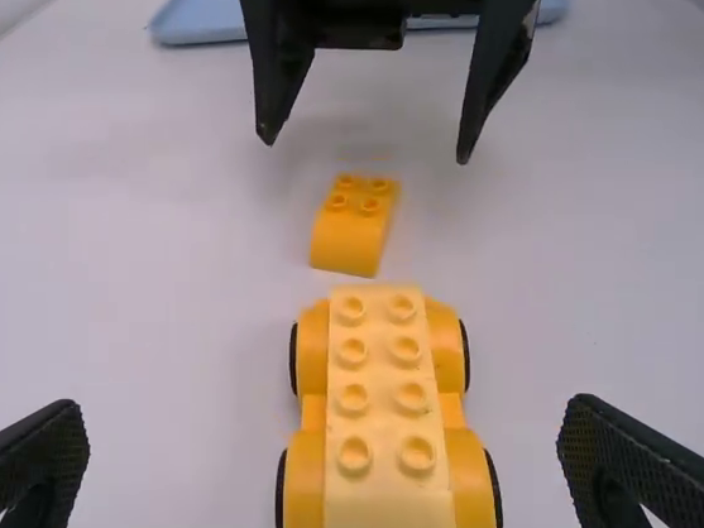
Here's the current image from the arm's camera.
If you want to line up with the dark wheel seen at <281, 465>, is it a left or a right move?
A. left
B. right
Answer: A
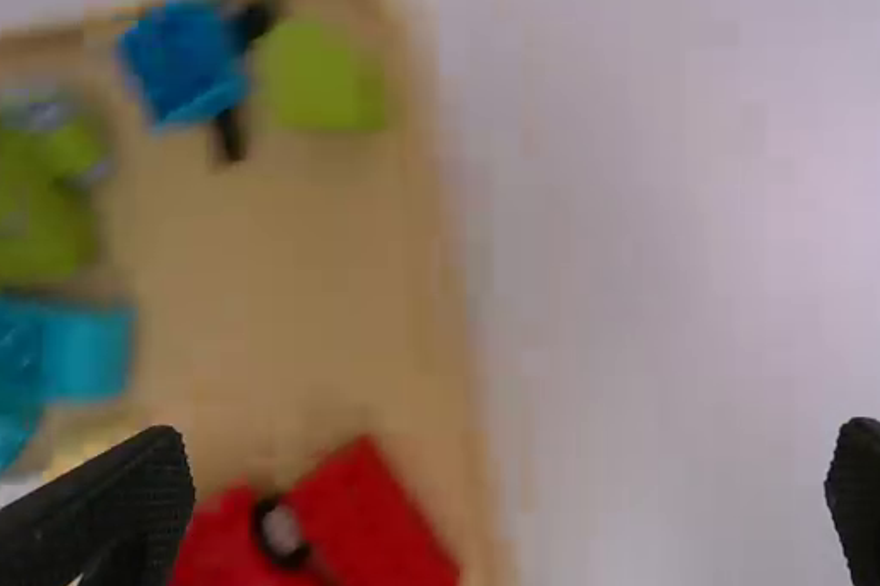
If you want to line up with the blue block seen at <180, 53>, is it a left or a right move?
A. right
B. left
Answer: B
